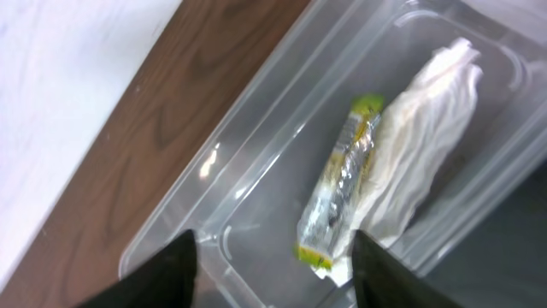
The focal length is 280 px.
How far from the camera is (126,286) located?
0.208 ft

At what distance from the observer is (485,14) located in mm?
204

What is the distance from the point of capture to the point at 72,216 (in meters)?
0.361

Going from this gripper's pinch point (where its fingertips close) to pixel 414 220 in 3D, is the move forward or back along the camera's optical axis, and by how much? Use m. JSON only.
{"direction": "forward", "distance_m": 0.114}

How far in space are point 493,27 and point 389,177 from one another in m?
0.133

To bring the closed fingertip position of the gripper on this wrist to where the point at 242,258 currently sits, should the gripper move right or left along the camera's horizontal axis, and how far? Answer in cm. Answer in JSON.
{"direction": "left", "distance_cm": 2.7}

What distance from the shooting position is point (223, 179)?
286 millimetres

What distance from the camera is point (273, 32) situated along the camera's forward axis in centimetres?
28.9

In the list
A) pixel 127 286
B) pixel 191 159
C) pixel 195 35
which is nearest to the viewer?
pixel 127 286

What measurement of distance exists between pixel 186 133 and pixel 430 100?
9.43 inches

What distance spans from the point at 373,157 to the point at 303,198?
0.231 ft

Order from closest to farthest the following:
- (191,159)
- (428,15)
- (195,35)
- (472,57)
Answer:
(472,57)
(428,15)
(191,159)
(195,35)

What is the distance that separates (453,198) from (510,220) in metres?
0.039

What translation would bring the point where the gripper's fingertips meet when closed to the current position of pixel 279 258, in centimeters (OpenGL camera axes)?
(0.7, -6.1, -15.5)

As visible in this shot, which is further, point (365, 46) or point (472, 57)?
point (365, 46)

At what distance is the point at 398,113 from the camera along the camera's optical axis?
0.210 m

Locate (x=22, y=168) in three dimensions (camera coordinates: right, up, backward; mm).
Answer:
(-290, -18, -320)

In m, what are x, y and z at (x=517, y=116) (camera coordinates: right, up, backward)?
(0.177, 0.026, -0.198)

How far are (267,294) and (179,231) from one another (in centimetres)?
11.7

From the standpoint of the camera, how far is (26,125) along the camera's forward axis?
0.296 m

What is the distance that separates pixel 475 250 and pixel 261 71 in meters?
0.239

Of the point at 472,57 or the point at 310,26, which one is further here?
the point at 310,26

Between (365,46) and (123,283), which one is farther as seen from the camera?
(365,46)

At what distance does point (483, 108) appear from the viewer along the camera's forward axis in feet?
0.664

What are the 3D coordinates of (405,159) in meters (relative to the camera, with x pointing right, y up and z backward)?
(0.102, -0.005, -0.210)

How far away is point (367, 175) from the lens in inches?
8.47

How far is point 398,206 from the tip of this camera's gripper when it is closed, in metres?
0.145
